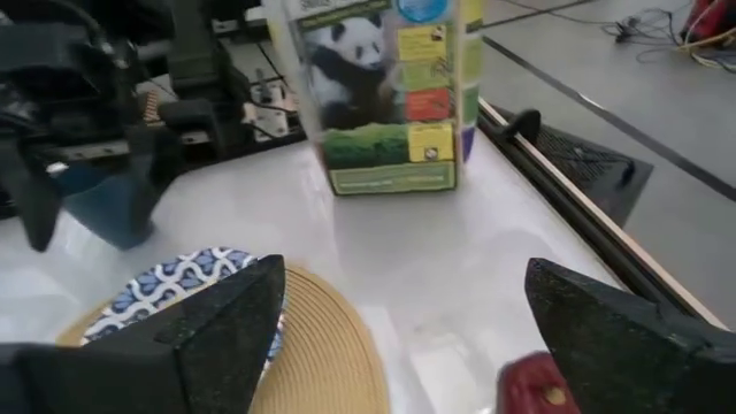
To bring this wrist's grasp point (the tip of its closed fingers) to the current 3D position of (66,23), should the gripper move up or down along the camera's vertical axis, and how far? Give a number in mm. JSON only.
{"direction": "up", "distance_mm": 140}

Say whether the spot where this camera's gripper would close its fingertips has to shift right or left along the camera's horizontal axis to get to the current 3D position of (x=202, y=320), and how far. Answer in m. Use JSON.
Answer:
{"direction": "left", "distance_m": 0.041}

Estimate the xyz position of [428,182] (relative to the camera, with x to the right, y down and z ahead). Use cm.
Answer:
(6.5, -3.3, 44.8)

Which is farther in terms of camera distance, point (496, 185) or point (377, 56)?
point (496, 185)

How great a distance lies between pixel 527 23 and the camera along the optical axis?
9.620 ft

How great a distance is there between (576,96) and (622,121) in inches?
12.45

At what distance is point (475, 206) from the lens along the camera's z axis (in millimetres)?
441

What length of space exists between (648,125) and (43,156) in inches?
90.04

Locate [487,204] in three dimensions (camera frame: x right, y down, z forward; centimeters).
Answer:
(13.4, -0.7, 44.2)

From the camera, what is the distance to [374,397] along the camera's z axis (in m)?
0.300

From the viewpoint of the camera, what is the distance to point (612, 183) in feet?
5.262

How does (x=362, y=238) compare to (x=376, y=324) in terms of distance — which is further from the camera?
(x=362, y=238)

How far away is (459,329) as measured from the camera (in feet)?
1.106

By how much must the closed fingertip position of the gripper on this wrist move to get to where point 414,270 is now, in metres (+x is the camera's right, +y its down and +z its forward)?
(0.032, 0.044, 0.279)

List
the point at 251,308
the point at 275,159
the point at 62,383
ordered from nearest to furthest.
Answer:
the point at 62,383
the point at 251,308
the point at 275,159

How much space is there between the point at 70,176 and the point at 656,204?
72.39 inches

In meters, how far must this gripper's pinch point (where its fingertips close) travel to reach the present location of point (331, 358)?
0.252

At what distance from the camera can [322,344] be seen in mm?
340

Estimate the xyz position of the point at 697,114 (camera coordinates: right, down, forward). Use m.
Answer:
(1.623, -0.481, 1.857)

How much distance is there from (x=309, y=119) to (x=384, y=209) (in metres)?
0.138

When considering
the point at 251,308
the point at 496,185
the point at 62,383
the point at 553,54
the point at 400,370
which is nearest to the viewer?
the point at 62,383

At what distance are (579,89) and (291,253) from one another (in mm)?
2298

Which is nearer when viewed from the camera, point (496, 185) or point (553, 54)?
point (496, 185)

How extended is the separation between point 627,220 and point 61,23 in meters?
1.720

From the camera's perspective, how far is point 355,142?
423mm

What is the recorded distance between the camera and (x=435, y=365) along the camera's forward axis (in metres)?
0.317

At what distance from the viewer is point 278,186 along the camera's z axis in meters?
0.515
